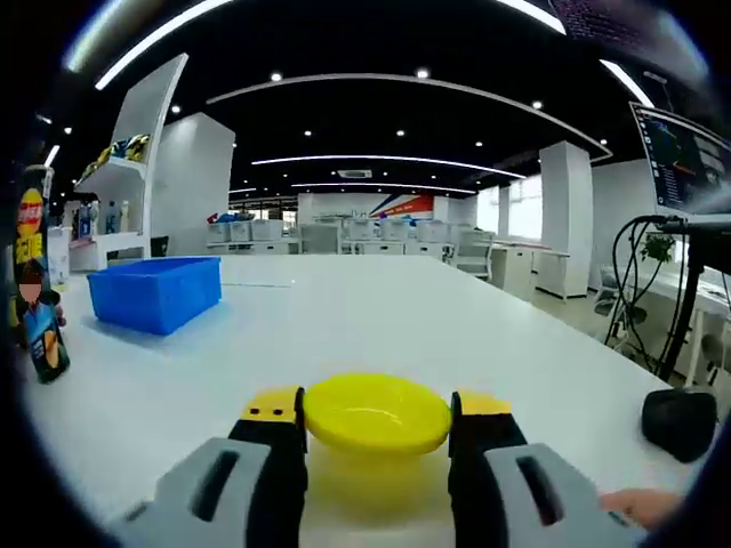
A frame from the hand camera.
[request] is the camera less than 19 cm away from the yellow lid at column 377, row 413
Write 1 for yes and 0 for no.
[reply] 1
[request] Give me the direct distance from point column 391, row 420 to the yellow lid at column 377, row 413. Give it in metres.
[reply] 0.007
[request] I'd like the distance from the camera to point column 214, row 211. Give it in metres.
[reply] 2.758
